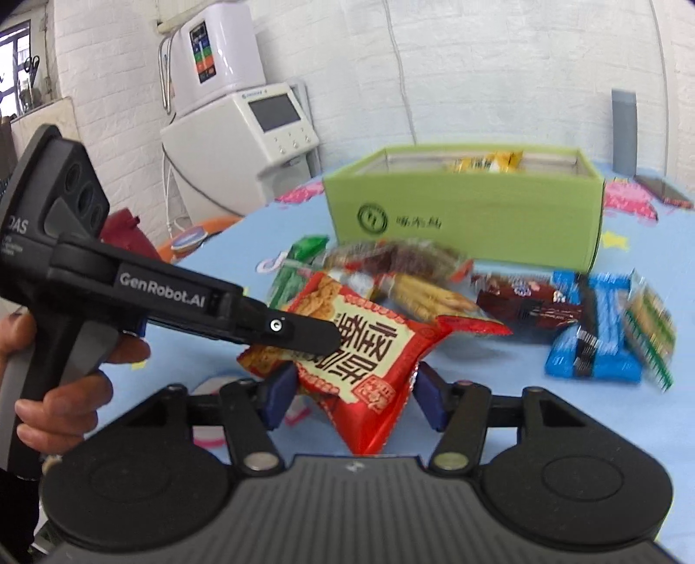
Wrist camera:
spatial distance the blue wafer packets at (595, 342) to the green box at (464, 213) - 16.6 centimeters.
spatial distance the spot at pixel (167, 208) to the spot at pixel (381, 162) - 91.1 centimeters.
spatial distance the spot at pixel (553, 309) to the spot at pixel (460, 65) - 69.7 centimeters.
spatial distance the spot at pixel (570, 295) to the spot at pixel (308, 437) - 20.3 centimeters.
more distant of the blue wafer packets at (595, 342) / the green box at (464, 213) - The green box.
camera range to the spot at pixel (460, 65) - 60.4 centimeters.
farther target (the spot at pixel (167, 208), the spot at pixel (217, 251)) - The spot at pixel (167, 208).
